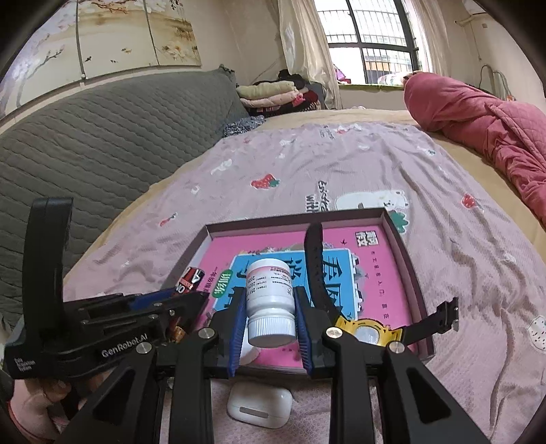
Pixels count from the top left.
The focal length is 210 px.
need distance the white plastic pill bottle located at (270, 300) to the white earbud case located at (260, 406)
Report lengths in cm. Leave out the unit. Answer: 12.6
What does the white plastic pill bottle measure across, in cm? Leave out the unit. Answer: 2.5
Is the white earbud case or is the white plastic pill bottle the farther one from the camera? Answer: white earbud case
